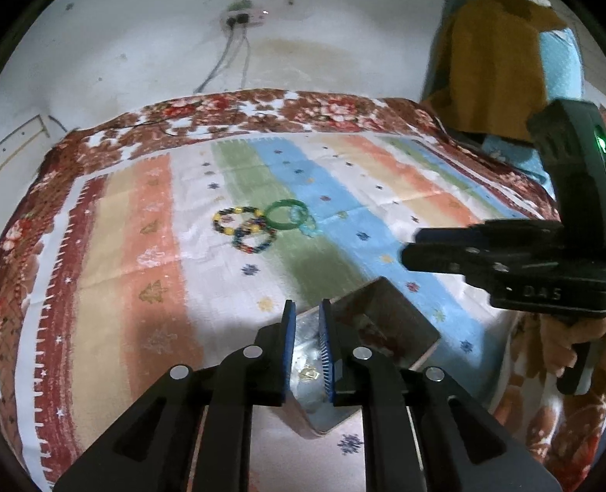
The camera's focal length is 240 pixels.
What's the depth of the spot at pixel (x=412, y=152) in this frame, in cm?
77.1 cm
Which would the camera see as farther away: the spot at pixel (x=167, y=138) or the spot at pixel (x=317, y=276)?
the spot at pixel (x=167, y=138)
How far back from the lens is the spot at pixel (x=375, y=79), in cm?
104.4 cm
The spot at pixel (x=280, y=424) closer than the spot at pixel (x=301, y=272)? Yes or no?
yes
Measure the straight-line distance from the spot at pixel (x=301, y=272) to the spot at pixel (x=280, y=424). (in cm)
19.0 cm
